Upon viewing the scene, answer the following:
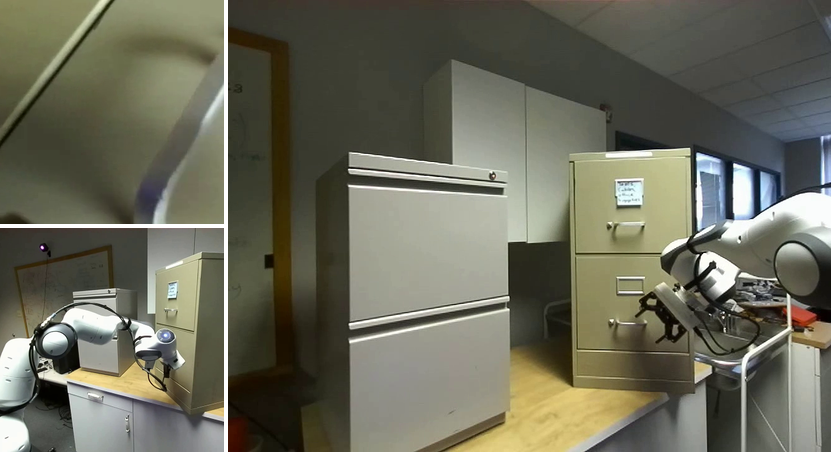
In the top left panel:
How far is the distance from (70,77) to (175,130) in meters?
0.09

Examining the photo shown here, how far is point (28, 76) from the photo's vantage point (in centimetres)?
26.5

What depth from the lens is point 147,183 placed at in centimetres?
17.6

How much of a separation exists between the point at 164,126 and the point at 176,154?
0.05m

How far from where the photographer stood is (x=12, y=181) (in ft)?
0.73

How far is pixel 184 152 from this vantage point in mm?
179

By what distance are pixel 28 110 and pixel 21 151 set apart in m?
0.03

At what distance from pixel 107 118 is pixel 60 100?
0.03 m

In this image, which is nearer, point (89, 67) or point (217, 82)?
point (217, 82)

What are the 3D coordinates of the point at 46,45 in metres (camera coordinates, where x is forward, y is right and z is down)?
(0.278, -0.037, -0.038)

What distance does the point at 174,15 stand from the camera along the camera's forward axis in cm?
27.1

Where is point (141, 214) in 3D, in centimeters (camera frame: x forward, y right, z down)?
(17.7, 1.0, 3.6)

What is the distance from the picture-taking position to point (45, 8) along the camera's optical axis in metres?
0.30

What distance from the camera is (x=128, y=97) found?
0.788 ft

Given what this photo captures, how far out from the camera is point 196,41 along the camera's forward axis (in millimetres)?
254

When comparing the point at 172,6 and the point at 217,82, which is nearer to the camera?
the point at 217,82

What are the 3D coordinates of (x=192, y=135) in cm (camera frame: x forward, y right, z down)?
(18.2, 2.7, 0.8)

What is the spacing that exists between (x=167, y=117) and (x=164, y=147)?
47 mm

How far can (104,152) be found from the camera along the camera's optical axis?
0.22 meters

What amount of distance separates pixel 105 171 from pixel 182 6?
4.32 inches
